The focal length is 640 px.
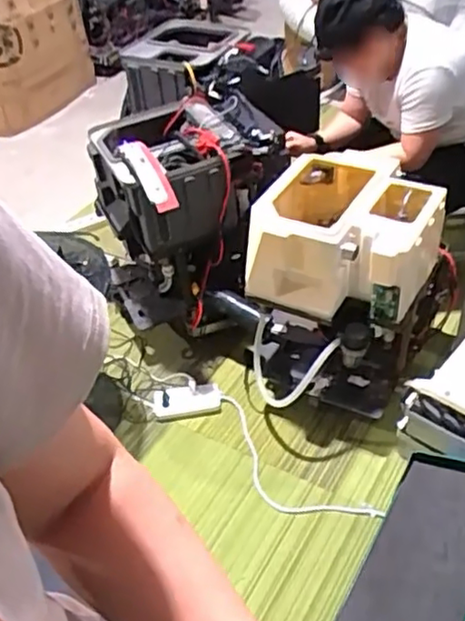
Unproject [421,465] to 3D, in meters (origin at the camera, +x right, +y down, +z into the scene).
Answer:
(0.183, 0.150, 0.610)

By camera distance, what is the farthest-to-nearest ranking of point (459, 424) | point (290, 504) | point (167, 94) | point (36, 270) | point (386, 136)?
point (167, 94)
point (386, 136)
point (290, 504)
point (459, 424)
point (36, 270)

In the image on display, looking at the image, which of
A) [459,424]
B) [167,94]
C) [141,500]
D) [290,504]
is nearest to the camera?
[141,500]

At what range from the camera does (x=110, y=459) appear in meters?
0.396

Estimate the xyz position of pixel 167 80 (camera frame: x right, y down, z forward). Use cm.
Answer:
(-21.8, -77.0, 217.7)

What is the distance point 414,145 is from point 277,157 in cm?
36.7

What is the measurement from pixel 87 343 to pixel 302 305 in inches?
47.44

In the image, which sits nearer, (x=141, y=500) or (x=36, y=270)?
(x=36, y=270)

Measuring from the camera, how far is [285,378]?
172.8 cm

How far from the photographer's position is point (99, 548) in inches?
15.07

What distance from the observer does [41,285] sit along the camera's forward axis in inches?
11.47

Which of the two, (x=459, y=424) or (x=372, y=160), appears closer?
(x=459, y=424)

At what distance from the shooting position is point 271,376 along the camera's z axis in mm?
1759

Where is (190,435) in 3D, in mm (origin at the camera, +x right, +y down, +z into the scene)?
(-115, 340, 1707)

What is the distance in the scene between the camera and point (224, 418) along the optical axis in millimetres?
1731

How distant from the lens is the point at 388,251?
1.362 m

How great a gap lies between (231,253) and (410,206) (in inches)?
20.75

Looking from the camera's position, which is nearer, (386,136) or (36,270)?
(36,270)

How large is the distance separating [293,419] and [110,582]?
4.586 feet

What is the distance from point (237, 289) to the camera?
6.012ft

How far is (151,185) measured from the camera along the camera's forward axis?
1548 millimetres

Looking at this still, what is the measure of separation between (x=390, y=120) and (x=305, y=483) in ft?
3.303

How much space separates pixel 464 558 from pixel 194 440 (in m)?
1.207
